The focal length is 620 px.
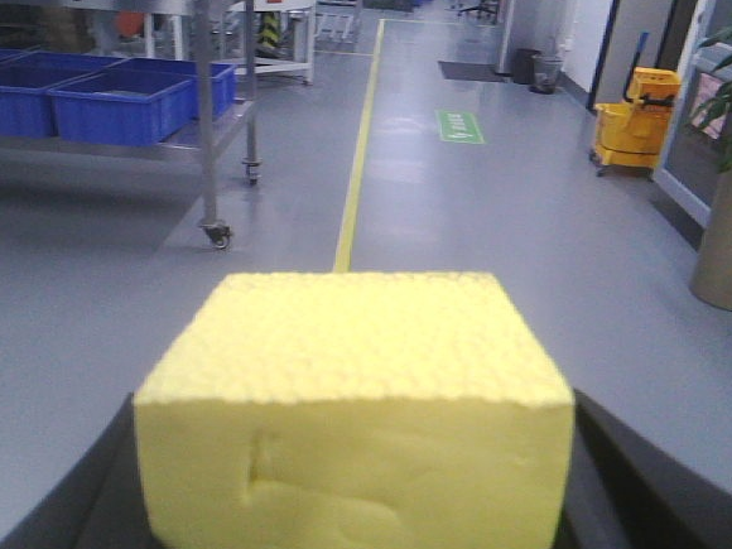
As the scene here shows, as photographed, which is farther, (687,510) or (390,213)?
(390,213)

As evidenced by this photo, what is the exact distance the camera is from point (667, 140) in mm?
2757

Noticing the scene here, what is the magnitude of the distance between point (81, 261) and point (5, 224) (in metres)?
0.483

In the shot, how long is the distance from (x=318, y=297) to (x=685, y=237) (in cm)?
286.0

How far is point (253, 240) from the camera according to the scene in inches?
94.76

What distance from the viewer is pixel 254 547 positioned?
0.282 feet

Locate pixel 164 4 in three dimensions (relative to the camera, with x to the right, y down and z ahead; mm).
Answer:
(-618, -830, 1906)

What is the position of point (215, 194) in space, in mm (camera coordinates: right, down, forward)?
(-541, -286, 2230)

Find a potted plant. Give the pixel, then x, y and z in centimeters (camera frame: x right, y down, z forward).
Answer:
(730, 173), at (114.7, -32.0, 200.8)

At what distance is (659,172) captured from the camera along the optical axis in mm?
2791

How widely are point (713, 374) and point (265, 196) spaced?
184.9 cm

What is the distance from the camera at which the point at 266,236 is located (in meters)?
2.445

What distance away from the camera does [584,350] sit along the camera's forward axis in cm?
189.4

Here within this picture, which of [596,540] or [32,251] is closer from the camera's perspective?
[596,540]

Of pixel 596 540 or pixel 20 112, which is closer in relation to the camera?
pixel 596 540

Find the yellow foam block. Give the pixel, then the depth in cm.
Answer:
(354, 425), 7.8 cm

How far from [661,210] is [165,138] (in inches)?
85.28

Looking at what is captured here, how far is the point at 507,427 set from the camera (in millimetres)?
79

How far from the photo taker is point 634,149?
3138mm
